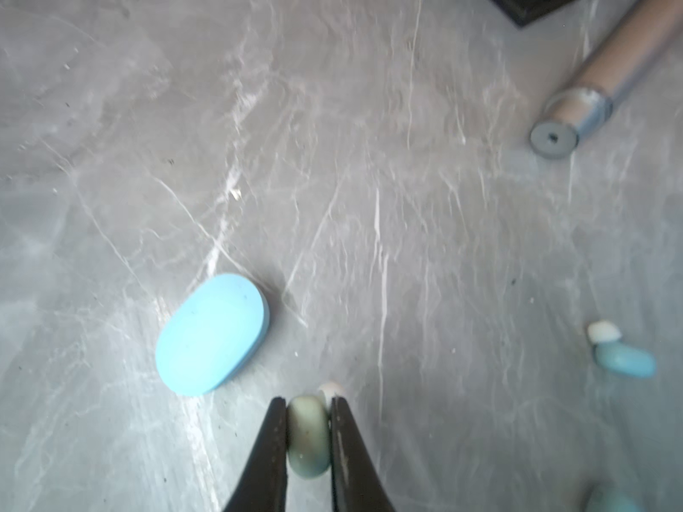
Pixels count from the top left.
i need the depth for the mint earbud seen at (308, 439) 85 millimeters.
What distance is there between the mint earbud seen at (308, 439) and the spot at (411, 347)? 90 millimeters.
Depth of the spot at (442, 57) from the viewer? 216 millimeters.
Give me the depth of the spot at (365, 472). 66 millimeters.
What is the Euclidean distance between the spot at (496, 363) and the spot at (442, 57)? 197 millimeters.
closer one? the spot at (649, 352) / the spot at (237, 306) The spot at (237, 306).
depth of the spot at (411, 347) 162 millimeters.
